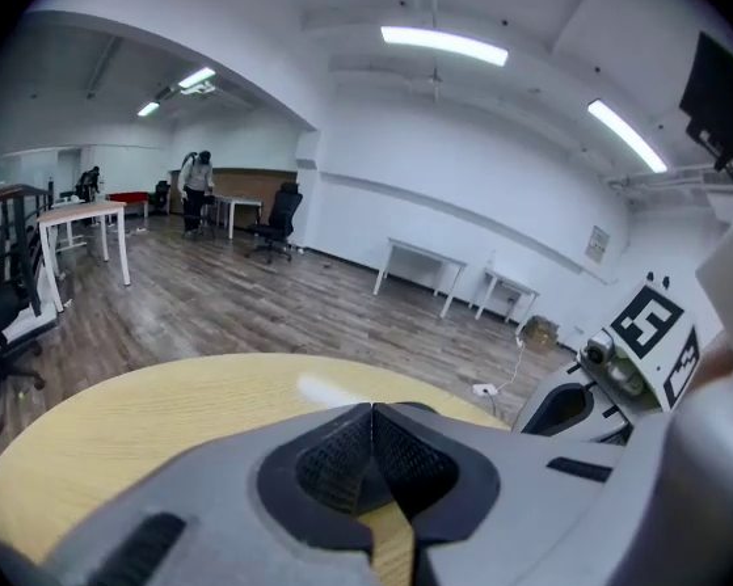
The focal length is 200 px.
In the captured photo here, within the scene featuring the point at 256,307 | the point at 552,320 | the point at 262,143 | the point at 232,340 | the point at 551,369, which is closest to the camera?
the point at 232,340

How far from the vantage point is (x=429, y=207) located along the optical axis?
3.006m

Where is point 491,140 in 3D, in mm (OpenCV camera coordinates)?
(1910, -2416, 2379)

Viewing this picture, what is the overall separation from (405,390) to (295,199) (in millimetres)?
3191

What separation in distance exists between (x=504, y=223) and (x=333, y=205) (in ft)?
9.475

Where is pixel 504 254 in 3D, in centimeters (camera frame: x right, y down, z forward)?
(224.3, -65.4, 284.0)

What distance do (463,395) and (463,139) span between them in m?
3.501

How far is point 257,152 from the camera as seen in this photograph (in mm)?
3413

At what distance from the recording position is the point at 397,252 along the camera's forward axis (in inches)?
135.17

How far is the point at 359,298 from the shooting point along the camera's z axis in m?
2.340

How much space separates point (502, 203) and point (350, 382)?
3.554m

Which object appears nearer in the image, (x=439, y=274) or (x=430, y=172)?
(x=430, y=172)

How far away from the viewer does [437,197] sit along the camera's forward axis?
2.893m

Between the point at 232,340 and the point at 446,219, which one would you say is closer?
the point at 232,340

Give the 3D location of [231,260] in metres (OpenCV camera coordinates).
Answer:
(-1.798, -0.459, 2.359)

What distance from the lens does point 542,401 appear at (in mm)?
134

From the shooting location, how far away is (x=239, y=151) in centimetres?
348.4

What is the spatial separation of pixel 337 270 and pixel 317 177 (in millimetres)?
1782

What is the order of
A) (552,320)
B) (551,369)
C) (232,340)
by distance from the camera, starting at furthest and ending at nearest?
(552,320) → (551,369) → (232,340)

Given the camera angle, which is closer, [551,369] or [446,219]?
[551,369]

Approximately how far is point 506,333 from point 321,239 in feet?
11.768

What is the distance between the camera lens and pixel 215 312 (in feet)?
4.326

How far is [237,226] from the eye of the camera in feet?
12.829
